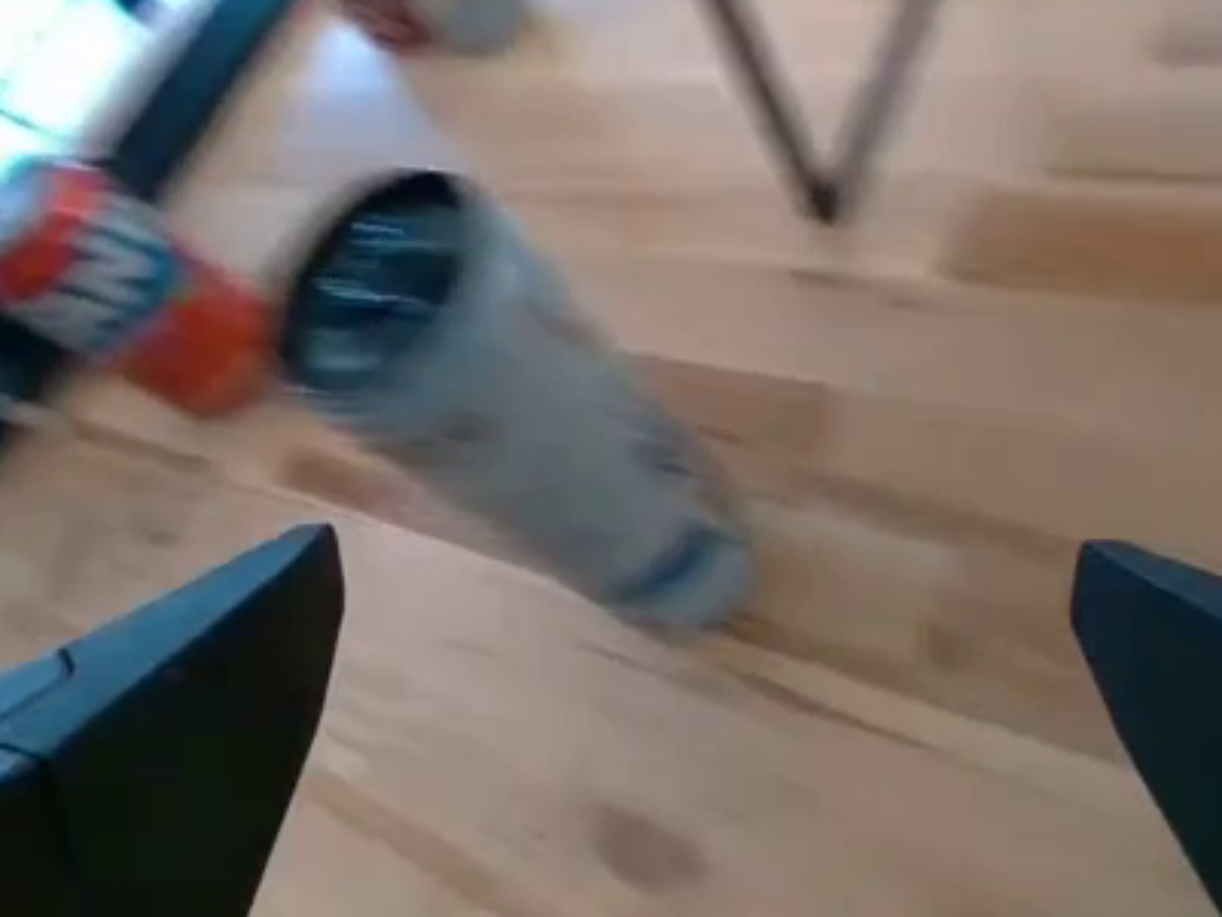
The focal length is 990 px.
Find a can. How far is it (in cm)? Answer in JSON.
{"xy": [59, 248], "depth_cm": 37.2}
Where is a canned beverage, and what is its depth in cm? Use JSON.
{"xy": [446, 354], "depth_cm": 18.2}
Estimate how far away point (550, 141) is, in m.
0.45
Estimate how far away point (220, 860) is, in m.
0.08
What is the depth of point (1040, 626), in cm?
26.0
